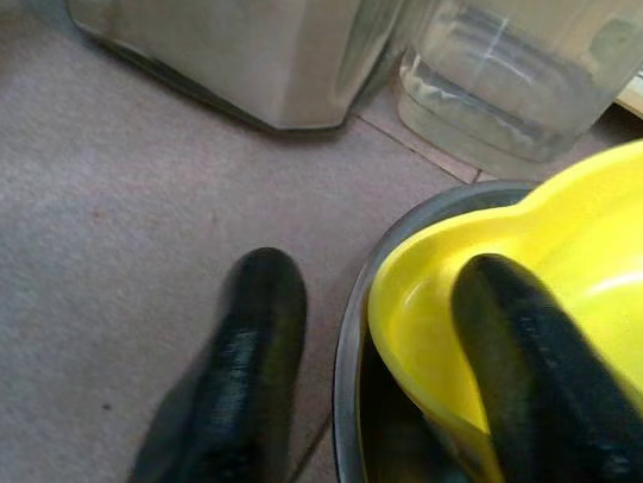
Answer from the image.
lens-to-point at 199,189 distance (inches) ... 5.9
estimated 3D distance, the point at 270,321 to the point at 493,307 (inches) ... 1.5
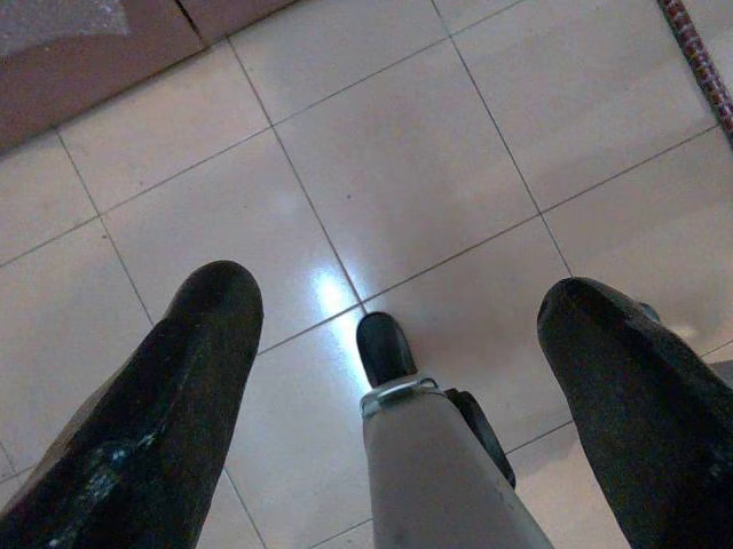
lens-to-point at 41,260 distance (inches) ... 27.3
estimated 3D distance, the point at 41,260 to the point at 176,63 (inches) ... 14.3
